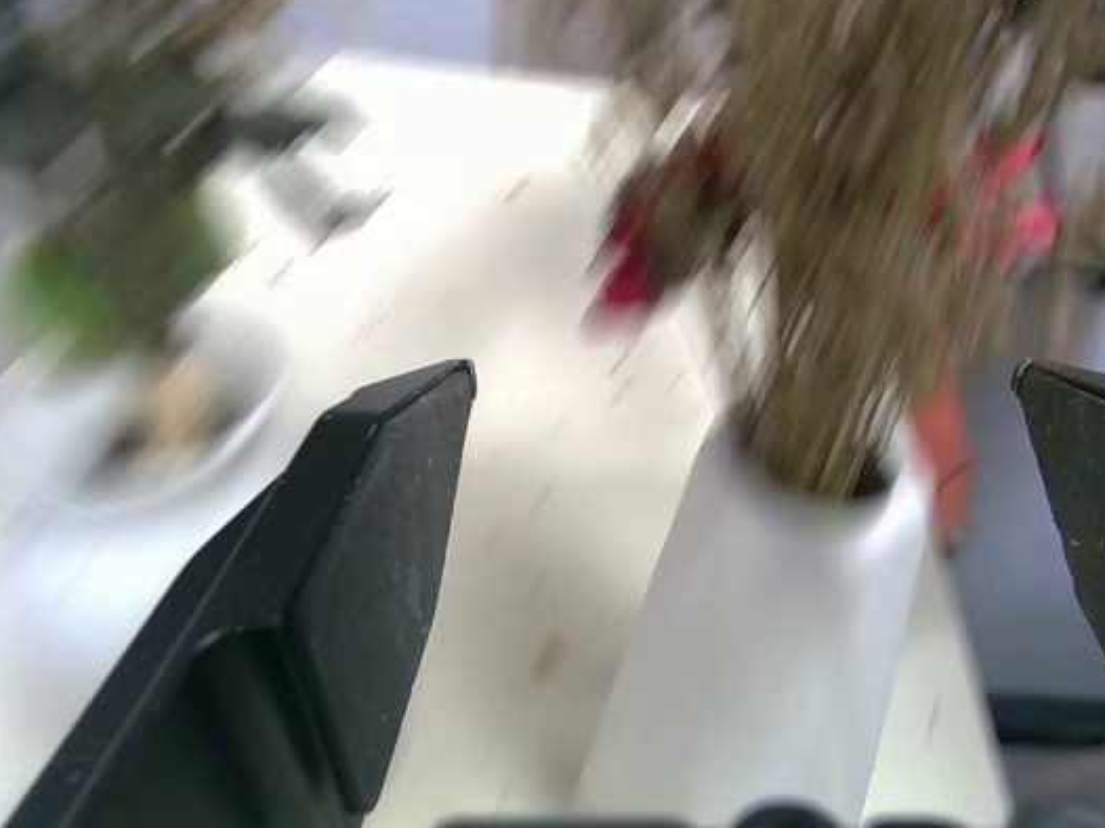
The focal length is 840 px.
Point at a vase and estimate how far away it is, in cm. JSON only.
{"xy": [759, 642], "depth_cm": 16.2}
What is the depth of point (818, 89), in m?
0.11
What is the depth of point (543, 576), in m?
0.30
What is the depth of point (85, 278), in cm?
16.0
